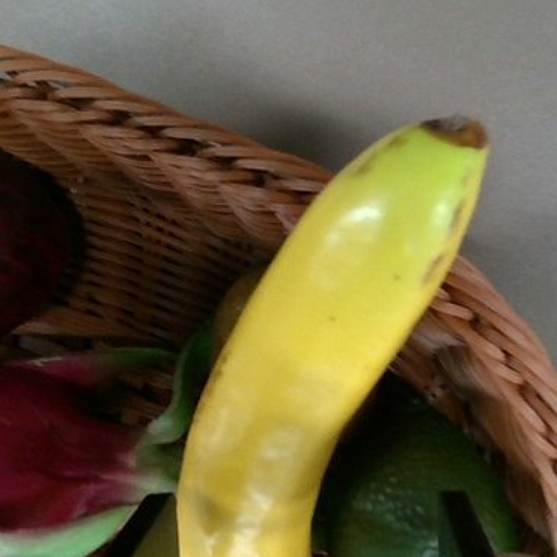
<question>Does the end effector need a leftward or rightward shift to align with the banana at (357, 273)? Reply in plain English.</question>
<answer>The side of the gripper that the banana at (357, 273) is on is the right.</answer>
